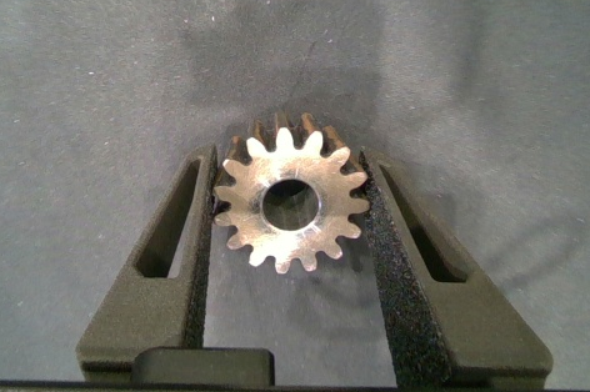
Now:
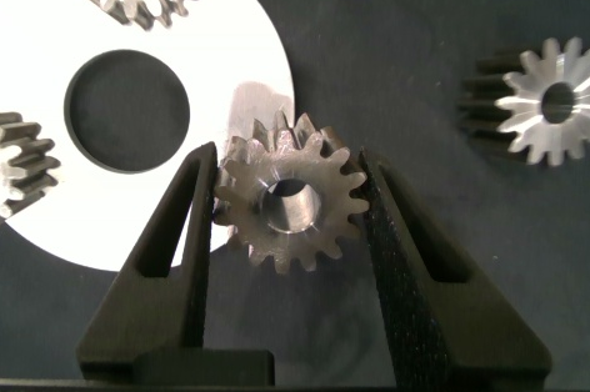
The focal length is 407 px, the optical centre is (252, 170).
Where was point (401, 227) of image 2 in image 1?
on the gripper
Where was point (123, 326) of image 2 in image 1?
on the gripper
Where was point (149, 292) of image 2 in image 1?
on the gripper
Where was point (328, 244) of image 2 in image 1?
on the gripper
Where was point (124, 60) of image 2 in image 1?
out of view
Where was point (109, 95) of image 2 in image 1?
out of view
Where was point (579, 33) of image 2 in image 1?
out of view
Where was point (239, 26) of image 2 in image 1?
out of view
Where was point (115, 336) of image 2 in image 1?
on the gripper
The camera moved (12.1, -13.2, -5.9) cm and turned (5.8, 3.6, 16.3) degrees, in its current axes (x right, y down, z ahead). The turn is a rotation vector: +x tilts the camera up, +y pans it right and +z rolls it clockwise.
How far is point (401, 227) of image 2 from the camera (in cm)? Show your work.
Same point in image 1: it moves with the camera, so can't triangulate
Depth by eye ~ 9.2 cm
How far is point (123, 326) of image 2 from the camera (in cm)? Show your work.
Same point in image 1: it moves with the camera, so can't triangulate
Depth by eye ~ 6.8 cm
